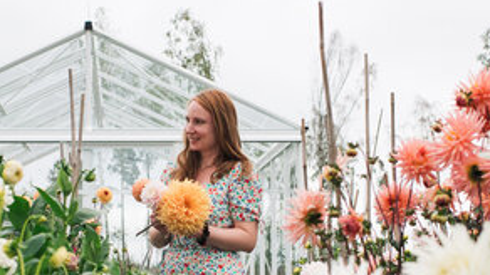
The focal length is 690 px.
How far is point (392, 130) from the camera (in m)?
1.46
